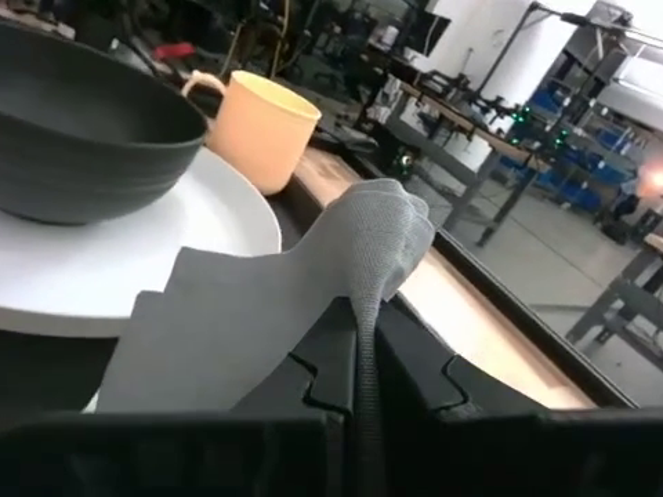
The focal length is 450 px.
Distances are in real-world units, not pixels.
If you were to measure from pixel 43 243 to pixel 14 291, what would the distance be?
0.145 feet

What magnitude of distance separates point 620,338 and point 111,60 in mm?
3330

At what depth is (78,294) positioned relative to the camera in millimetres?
212

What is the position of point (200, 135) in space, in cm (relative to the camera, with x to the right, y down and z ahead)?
(-7.6, -6.6, 26.2)

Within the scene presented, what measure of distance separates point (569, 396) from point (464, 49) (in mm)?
4054

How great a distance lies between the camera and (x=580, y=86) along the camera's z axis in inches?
167.89

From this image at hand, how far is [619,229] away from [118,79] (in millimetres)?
4983

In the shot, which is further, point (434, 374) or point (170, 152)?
point (170, 152)

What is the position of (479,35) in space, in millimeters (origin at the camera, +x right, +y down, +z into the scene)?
(1271, -1827, 3839)

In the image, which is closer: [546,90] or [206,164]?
[206,164]

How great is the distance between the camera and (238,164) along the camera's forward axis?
1.290ft

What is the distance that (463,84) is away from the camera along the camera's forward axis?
3534mm

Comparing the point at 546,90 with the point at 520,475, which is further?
the point at 546,90

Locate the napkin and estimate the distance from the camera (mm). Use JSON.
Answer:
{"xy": [368, 325], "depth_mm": 94}

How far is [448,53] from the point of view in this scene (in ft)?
12.686

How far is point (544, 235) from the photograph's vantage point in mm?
4152

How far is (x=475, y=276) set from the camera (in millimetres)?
500

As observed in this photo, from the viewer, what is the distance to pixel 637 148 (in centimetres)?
441.8
